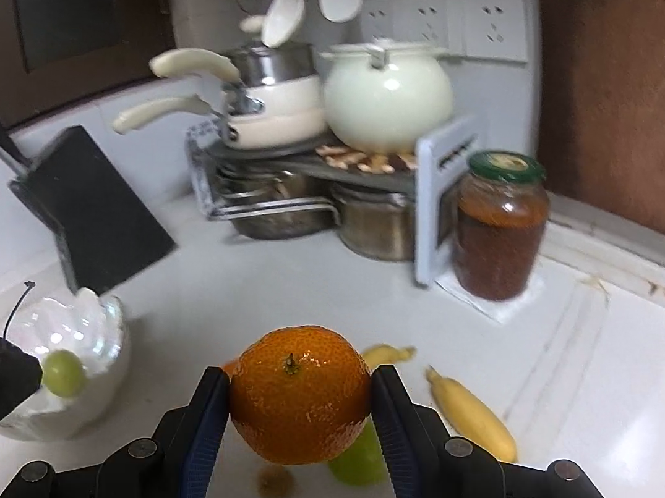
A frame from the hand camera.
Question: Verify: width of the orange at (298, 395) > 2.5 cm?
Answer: Yes.

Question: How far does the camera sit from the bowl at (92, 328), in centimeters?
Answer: ~37.8 cm.

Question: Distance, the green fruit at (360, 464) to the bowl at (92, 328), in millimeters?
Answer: ~318 mm.

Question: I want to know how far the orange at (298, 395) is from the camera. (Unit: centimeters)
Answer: ~10.5 cm.

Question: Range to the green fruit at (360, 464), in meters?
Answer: ~0.220 m.

